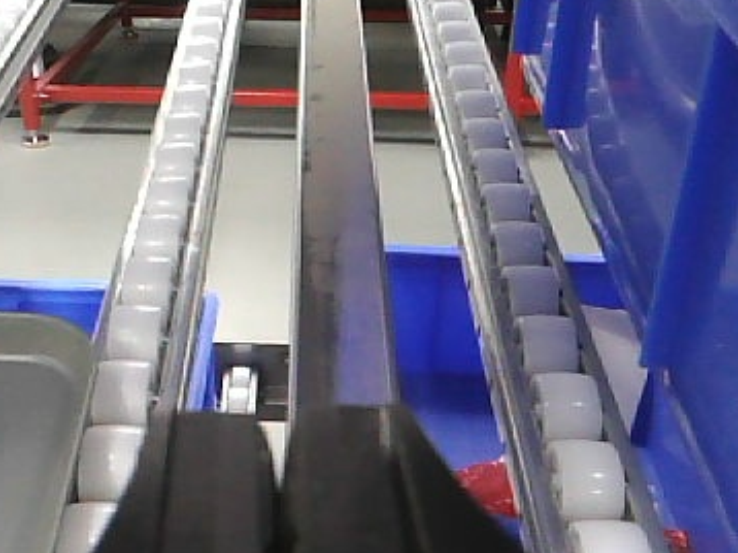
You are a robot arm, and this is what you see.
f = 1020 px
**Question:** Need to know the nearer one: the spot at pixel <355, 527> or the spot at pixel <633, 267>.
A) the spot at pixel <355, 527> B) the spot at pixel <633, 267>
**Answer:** A) the spot at pixel <355, 527>

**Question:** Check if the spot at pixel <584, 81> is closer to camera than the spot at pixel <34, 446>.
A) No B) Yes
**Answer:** A) No

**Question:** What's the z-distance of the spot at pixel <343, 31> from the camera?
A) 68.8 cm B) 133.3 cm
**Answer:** A) 68.8 cm

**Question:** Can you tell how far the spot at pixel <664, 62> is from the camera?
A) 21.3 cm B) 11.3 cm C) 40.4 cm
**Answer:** C) 40.4 cm

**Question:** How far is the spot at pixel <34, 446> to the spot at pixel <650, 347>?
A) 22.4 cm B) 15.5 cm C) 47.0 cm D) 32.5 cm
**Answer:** A) 22.4 cm

